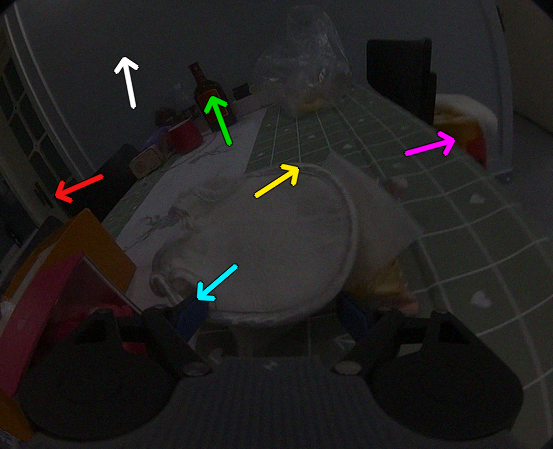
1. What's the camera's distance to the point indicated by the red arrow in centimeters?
134.3
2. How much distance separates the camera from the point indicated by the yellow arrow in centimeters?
16.4
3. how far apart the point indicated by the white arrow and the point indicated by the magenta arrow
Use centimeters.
122.6
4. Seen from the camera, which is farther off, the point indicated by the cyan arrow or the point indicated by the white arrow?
point indicated by the white arrow
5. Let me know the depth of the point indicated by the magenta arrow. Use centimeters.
60.9
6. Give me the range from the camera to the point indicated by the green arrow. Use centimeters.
73.0
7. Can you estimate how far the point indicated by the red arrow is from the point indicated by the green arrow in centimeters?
146.9
